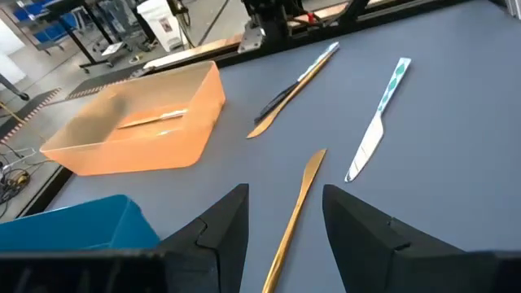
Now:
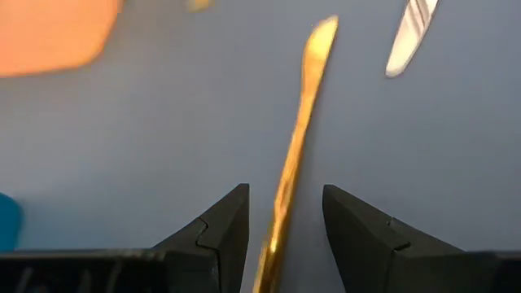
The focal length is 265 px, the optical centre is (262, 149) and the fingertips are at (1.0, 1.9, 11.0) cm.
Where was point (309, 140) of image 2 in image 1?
[302, 214]
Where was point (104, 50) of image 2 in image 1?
[200, 159]
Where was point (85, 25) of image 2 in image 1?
[193, 147]
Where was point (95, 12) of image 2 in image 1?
[198, 140]
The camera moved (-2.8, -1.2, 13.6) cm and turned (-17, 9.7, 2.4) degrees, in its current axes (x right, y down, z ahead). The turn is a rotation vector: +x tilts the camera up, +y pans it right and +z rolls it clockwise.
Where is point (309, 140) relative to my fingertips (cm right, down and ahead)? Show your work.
Match in image 1: (302, 214)
Lens distortion: small
With the camera's turn undone = (302, 214) rotated by (17, -9.7, -2.4) degrees = (257, 133)
Parallax in x = 257 − 309 = -52 px
Pixels from centre = 257 − 262 = -5 px
Depth = (focal length × move right − pixels from centre × move ahead) / parallax = (265 × (-2.8) − (-5) × 13.6) / (-52) = (-742 − (-68)) / (-52) = -674 / (-52) = 13.0 cm
Right of the camera = (x − centre x) × depth / focal length = (309 − 262) × 13.0 / 265 = 2.3 cm
Down from the camera = (y − centre y) × depth / focal length = (140 − 149) × 13.0 / 265 = -0.4 cm
Offset = (right, down, depth) − fingertips = (2.3, -0.4, 13.0) − (1.0, 1.9, 11.0) = (1.3, -2.3, 2.0) cm
Between the fingers? no
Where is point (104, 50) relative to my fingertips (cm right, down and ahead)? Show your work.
Match in image 1: (200, 159)
Lens distortion: small
With the camera's turn undone = (200, 159) rotated by (17, -9.7, -2.4) degrees = (146, 81)
Parallax in x = 146 − 104 = 42 px
Pixels from centre = 146 − 262 = -116 px
Depth = (focal length × move right − pixels from centre × move ahead) / parallax = (265 × (-2.8) − (-116) × 13.6) / 42 = (-742 − (-1577.6)) / 42 = 835.6 / 42 = 19.9 cm
Right of the camera ≈ -12.0 cm
Down from the camera ≈ -7.6 cm
Offset = (right, down, depth) − fingertips = (-12.0, -7.6, 19.9) − (1.0, 1.9, 11.0) = (-13.0, -9.5, 8.9) cm
Between the fingers? no
